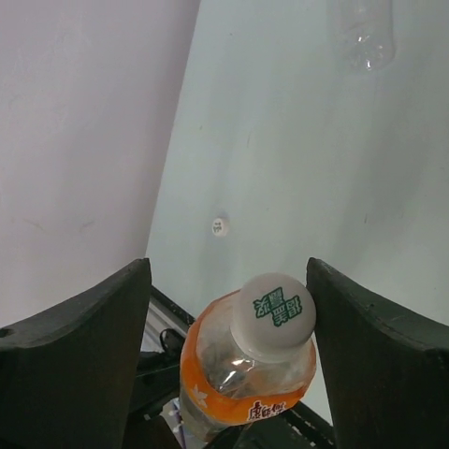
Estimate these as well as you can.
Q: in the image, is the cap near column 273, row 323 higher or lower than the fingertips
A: lower
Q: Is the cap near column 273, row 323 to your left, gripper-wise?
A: no
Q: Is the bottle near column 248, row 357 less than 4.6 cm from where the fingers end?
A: yes
